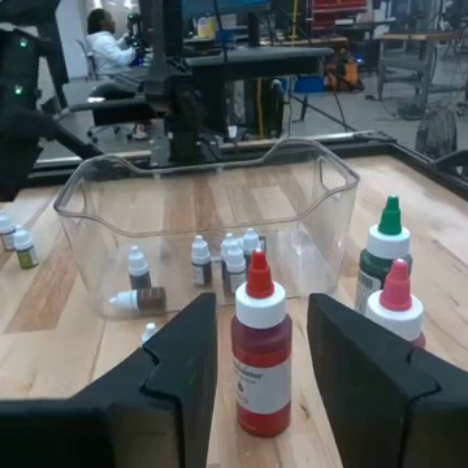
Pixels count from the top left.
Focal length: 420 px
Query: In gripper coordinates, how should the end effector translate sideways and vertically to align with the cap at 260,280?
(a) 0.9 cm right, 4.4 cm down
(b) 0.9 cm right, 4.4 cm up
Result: a
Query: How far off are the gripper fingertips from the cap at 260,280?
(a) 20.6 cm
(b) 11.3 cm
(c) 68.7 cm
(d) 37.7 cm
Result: b
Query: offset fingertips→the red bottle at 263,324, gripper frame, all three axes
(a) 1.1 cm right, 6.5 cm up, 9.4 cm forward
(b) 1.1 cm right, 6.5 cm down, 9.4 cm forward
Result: b
